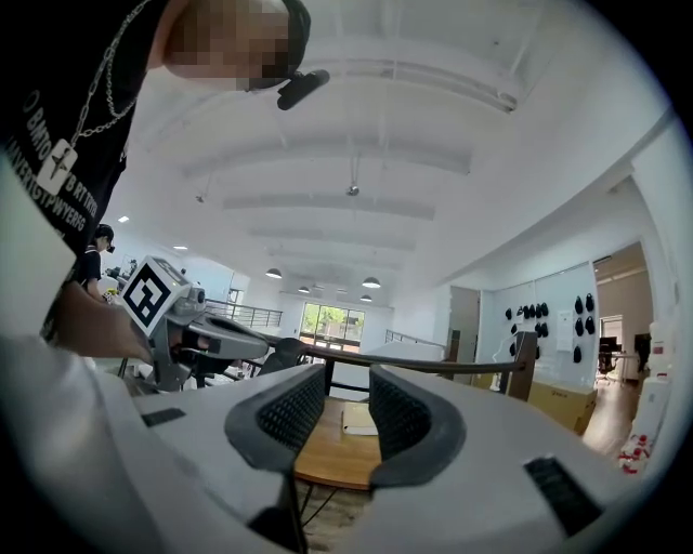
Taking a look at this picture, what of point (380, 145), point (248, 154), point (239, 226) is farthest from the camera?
point (239, 226)

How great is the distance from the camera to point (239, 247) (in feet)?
15.770

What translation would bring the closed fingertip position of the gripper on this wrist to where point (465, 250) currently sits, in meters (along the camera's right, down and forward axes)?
(1.672, -0.488, 1.902)

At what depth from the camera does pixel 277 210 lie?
3.750 meters

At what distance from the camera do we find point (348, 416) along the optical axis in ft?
2.117

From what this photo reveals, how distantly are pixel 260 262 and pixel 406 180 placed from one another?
17.245 ft

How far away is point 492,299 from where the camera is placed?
326.0 cm

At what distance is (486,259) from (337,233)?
355.7cm

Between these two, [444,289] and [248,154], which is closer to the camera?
[248,154]

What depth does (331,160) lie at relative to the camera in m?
2.345

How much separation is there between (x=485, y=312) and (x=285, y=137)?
17.440ft

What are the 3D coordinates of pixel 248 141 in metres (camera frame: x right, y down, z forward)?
(-1.605, -2.282, 1.939)

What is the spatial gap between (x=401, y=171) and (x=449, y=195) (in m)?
1.020

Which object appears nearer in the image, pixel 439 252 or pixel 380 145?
pixel 380 145

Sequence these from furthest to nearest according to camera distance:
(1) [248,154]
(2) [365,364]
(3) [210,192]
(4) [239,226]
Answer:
(4) [239,226]
(3) [210,192]
(1) [248,154]
(2) [365,364]

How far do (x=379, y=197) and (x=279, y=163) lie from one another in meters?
2.003

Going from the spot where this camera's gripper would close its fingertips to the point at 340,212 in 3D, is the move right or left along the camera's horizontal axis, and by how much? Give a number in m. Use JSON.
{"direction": "left", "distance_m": 0.146}

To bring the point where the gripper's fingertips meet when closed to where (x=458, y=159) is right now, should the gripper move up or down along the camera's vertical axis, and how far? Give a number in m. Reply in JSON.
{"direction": "up", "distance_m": 1.858}

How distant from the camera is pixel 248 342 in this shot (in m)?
0.183

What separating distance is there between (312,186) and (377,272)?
12.489 feet

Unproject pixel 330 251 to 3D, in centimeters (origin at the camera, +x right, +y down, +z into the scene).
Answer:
(-53.2, -96.0, 523.5)

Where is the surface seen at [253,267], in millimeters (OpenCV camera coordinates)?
(-3300, -475, 5337)

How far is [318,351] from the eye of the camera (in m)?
1.023

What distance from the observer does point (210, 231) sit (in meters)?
3.938

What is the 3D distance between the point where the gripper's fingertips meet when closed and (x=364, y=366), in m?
1.021

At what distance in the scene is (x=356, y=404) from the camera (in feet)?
2.515

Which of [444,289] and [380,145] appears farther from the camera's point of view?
[444,289]
